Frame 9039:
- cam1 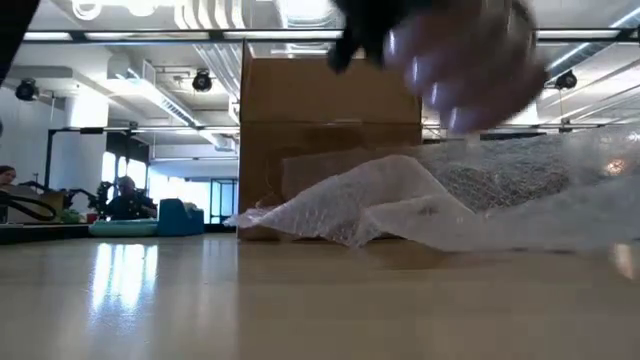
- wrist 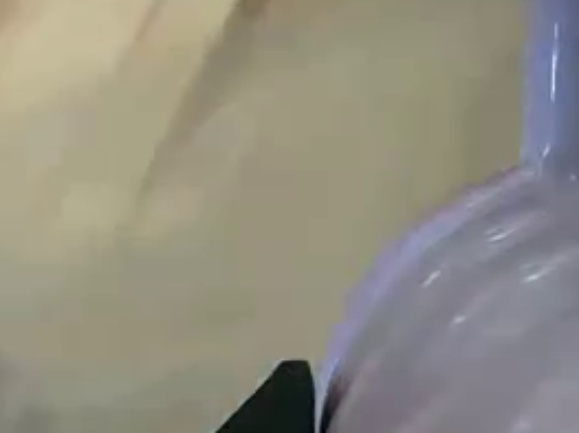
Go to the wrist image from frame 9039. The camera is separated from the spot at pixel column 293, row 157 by 0.32 m.
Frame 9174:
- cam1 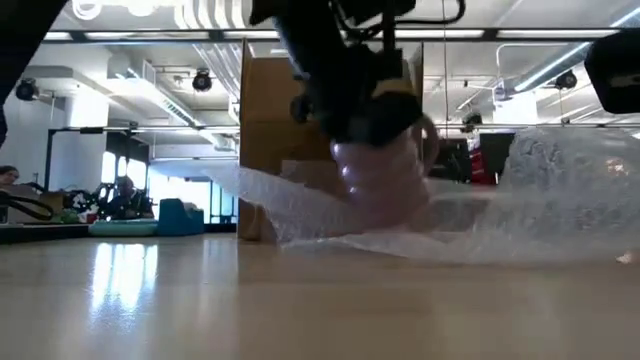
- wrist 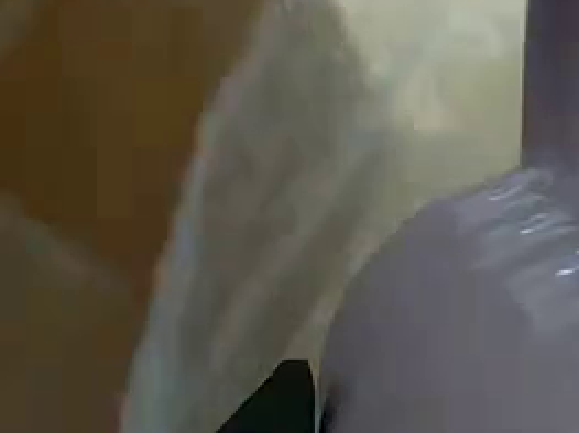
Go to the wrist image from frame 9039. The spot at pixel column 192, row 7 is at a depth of 0.39 m.
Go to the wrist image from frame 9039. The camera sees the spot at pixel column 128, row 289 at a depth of 0.30 m.
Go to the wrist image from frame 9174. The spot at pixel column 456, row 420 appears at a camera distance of 0.06 m.
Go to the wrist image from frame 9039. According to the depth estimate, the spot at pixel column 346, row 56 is 0.35 m from the camera.
